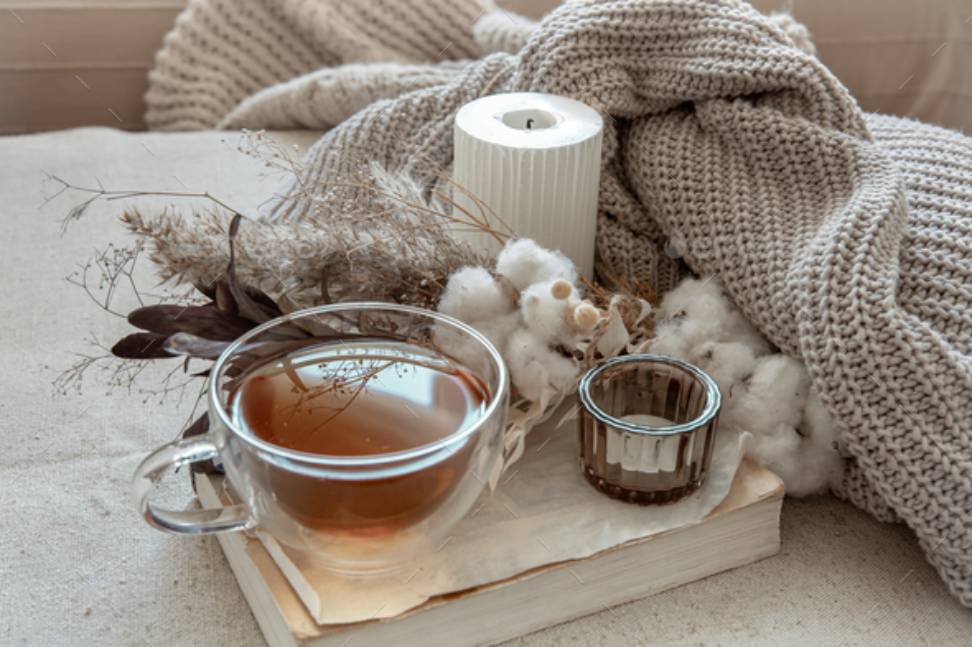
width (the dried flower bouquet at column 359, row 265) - 14.4 cm
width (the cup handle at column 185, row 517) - 3.5 cm
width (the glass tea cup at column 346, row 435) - 9.8 cm
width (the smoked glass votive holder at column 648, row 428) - 5.9 cm
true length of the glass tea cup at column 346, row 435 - 14.1 cm
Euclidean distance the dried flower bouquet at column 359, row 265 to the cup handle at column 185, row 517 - 13.9 cm
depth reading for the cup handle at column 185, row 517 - 47.2 cm
